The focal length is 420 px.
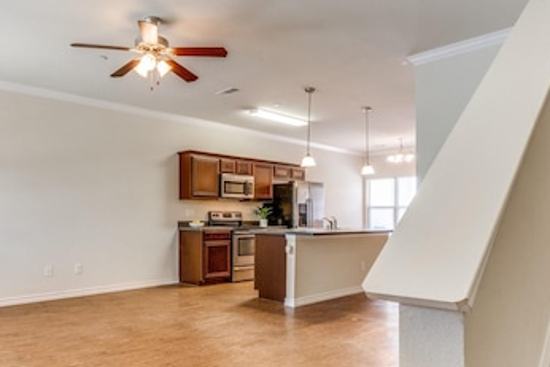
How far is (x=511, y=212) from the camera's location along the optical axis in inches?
36.8

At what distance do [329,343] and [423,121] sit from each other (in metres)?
2.32

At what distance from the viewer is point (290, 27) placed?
3.66 meters

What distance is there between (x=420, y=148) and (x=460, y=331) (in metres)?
3.82

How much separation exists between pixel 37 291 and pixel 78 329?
5.23 ft

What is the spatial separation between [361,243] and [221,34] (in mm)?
3610

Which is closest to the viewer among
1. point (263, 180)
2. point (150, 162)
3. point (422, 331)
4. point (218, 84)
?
point (422, 331)

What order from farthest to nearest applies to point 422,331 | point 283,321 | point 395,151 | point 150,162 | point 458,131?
1. point 395,151
2. point 150,162
3. point 283,321
4. point 458,131
5. point 422,331

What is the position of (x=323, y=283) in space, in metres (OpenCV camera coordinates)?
(0.59, 1.29, 5.36)

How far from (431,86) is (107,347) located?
384 centimetres

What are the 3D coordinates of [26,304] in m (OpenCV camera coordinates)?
(-3.02, 1.47, 4.68)

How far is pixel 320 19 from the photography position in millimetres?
3533

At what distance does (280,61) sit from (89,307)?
3478mm

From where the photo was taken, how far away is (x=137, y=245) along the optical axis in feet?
19.6

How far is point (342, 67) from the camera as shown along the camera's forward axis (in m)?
4.64

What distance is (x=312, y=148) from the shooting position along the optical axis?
9.41 meters

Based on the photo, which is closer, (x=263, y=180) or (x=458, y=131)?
(x=458, y=131)

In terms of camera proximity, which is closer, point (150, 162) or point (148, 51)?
point (148, 51)

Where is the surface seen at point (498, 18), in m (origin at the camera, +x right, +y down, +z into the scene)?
(1.72, -1.27, 3.65)

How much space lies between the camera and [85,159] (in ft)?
18.1

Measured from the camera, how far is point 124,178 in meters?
5.94

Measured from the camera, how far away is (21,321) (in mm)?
3912

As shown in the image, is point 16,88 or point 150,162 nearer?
point 16,88
